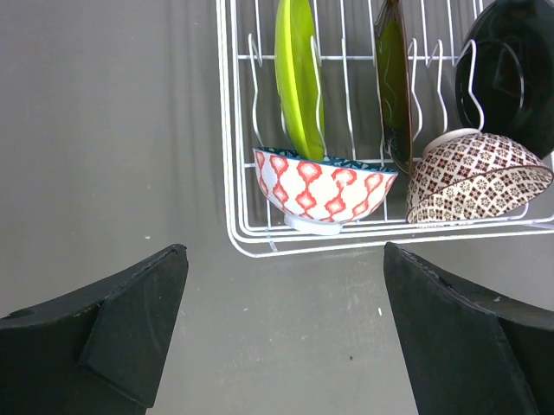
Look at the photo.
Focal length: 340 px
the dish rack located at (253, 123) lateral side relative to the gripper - Left
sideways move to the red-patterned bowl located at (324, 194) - 1.1 inches right
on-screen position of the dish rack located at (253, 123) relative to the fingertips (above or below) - Above
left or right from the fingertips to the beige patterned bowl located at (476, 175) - Right
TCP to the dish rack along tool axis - 8.3 inches
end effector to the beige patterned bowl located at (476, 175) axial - 4.1 inches
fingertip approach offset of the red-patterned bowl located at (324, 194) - 3.0 inches
